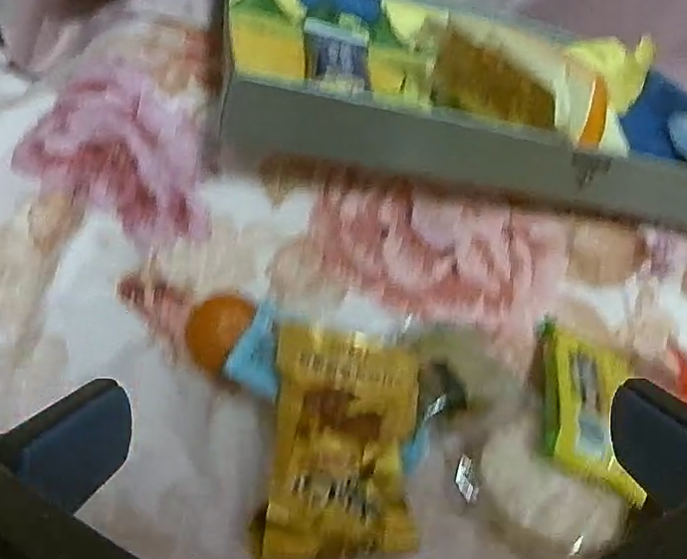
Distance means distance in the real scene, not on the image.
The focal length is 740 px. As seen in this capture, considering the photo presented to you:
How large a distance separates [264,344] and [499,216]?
16.3 cm

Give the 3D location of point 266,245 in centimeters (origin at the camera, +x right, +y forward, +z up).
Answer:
(-3.9, 37.9, 1.7)

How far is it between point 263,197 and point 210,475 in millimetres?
157

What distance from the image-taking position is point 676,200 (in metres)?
0.388

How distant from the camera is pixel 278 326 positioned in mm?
314

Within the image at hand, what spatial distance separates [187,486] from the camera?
0.872 ft

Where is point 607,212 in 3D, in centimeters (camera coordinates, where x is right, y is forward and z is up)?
(15.2, 40.8, 3.7)

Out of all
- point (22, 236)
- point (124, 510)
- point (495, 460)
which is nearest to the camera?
point (124, 510)

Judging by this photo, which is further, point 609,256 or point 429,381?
point 609,256

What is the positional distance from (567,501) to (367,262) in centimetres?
16.1

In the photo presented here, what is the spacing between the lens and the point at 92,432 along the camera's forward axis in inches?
4.71

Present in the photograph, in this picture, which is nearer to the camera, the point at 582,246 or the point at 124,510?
the point at 124,510

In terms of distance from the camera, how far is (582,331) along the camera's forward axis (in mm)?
413

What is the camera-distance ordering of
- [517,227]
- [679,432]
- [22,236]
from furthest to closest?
[517,227], [22,236], [679,432]

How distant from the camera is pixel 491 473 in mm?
302

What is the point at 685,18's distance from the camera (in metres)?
0.692

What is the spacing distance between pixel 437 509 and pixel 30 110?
0.945 ft

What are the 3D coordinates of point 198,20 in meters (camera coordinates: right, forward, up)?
(-0.094, 0.449, 0.163)

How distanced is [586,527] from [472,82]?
0.804 ft

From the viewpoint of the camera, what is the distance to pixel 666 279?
43.4 cm

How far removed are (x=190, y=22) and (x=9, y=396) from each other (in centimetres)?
26.6

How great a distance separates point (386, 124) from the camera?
0.332 m

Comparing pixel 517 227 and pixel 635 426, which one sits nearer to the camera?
pixel 635 426
